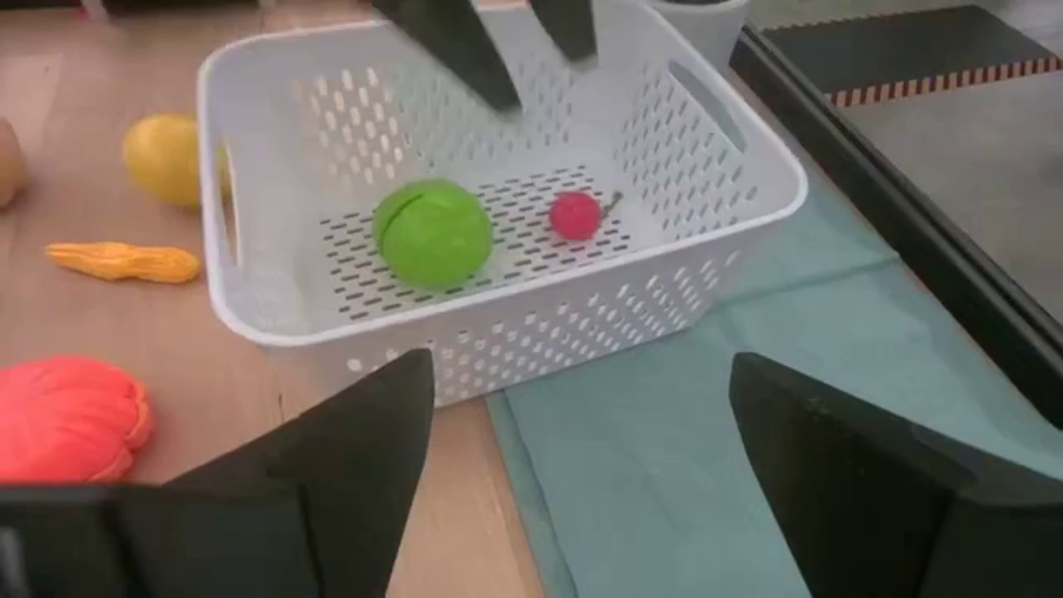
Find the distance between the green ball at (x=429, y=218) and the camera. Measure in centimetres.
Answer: 22.1 cm
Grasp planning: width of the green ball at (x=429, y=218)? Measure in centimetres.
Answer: 4.6 cm
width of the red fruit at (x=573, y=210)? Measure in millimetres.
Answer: 25 mm
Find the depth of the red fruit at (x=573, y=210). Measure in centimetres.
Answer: 26.1 cm
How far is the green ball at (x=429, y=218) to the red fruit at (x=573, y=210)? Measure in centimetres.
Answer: 7.4 cm
